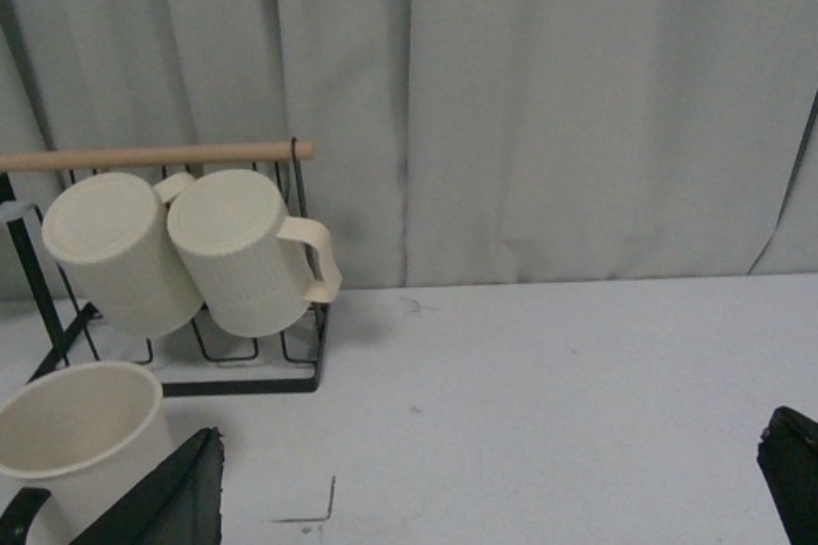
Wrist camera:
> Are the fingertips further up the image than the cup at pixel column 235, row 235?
no
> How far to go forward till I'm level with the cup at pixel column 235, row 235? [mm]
around 296 millimetres
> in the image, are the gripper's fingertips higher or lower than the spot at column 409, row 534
higher
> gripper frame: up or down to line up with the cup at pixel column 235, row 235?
down
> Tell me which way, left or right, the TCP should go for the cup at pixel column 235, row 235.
left
